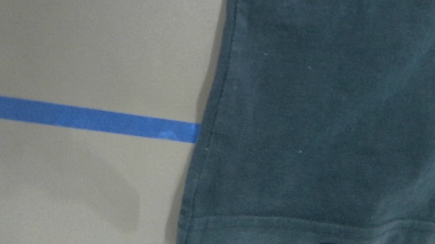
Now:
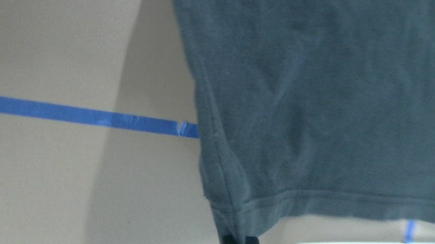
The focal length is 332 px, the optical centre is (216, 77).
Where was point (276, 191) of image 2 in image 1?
[387, 224]
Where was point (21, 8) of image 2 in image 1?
out of view
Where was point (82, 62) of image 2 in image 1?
[138, 54]
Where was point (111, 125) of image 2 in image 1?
[174, 137]
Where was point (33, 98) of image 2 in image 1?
[77, 103]
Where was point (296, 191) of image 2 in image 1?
[412, 224]
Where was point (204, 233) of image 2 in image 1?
out of view
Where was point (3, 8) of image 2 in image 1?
out of view
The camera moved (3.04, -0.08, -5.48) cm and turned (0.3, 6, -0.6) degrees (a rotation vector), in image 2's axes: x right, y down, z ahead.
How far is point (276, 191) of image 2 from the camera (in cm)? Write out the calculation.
In image 1: (387, 224)
Lens distortion: small
Without the rotation = (387, 224) rotated by (-0.3, -6, 0.6) degrees = (344, 221)
Parallax in x = 344 − 276 = 68 px
Pixels from centre = 344 − 216 = 128 px
Depth = (focal length × move right − pixels from centre × move ahead) / parallax = (332 × 3.04 − 128 × (-5.48)) / 68 = (1009.28 − (-701.44)) / 68 = 1710.72 / 68 = 25.2 cm
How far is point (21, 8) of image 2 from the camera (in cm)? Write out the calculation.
In image 1: out of view, so can't triangulate
Estimated depth ≈ 18.9 cm
